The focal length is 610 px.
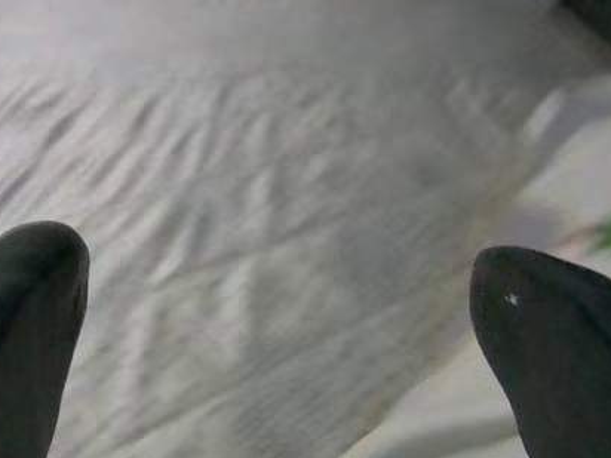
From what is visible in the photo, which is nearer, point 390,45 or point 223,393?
point 223,393

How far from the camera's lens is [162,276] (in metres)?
0.43

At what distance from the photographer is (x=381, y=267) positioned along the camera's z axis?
0.50m

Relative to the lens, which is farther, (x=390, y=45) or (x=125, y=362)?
(x=390, y=45)

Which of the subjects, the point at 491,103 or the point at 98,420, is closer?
the point at 98,420

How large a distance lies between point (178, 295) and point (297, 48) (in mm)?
562

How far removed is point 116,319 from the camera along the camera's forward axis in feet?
1.28

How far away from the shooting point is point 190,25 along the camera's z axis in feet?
2.88

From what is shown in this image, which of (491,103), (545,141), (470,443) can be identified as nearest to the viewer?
(470,443)

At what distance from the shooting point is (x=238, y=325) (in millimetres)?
410

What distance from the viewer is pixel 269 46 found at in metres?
0.87

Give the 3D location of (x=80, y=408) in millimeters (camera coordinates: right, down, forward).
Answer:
(-126, 101, 330)

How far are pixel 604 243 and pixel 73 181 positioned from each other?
1.307 ft

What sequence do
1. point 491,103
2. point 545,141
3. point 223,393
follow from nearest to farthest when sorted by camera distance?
point 223,393 → point 545,141 → point 491,103

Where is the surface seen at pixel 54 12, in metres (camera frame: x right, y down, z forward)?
(-0.356, -0.308, 0.825)

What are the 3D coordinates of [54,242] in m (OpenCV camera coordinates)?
(-0.037, 0.002, 0.086)

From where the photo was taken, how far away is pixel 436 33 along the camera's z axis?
1.05m

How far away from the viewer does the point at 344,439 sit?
354 millimetres

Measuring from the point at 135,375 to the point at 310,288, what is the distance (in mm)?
152

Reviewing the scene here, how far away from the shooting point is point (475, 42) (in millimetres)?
1044

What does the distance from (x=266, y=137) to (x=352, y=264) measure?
21.1 centimetres

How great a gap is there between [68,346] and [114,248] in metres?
0.37

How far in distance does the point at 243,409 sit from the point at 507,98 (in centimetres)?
67.3
